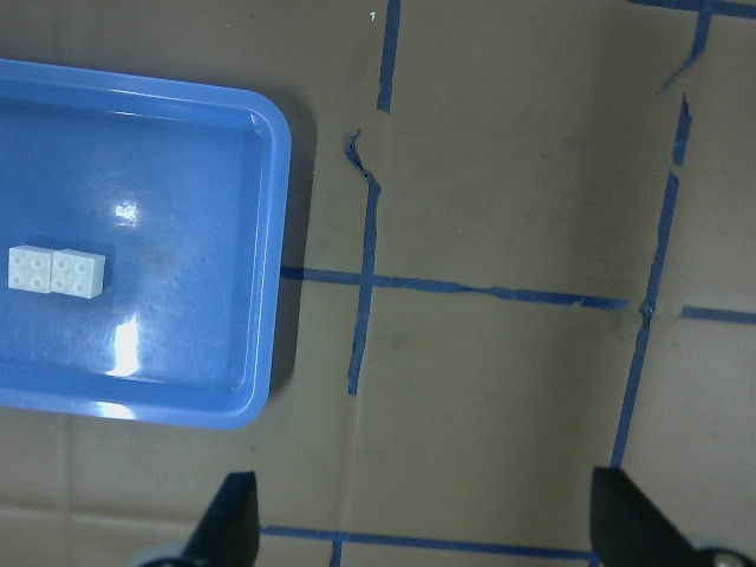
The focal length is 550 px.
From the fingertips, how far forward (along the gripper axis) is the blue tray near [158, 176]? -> ~0.283 m
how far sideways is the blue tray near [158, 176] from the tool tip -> 0.188 m left
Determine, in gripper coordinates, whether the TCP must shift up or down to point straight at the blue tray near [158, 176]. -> up
